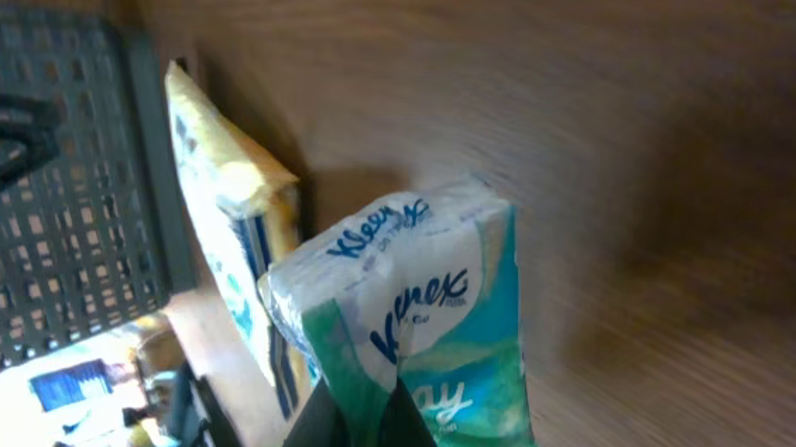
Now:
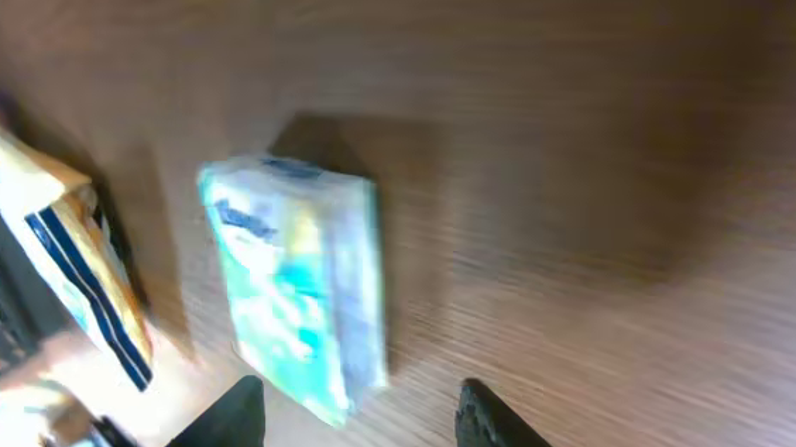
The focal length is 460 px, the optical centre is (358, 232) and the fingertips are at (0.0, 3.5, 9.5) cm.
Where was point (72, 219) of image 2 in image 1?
[277, 227]
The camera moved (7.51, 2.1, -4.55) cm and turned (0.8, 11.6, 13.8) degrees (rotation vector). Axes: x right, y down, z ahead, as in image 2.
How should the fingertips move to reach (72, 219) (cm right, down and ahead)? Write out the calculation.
Same point in image 1: (277, 227)
Lens distortion: small
Corrected for the turn = (277, 227) rotated by (-0.8, -11.6, -13.8) degrees = (179, 266)
Shift in x = 179 - 72 = 107 px
Pixels from centre = 179 - 358 = -179 px
Depth = (focal length × move right - pixels from centre × move ahead) / shift = (460 × 7.51 - (-179) × (-4.55)) / 107 = (3454.6 - 814.45) / 107 = 2640.15 / 107 = 24.7 cm
Right of the camera = (x - centre x) × depth / focal length = (72 - 358) × 24.7 / 460 = -15.4 cm
Down from the camera = (y - centre y) × depth / focal length = (219 - 232) × 24.7 / 460 = -0.7 cm
From the fingertips = (right, down, depth) - fingertips = (-15.4, -0.7, 24.7) - (0.0, 3.5, 9.5) = (-15.4, -4.2, 15.2) cm
If I closed now, would that point be between the fingertips? no
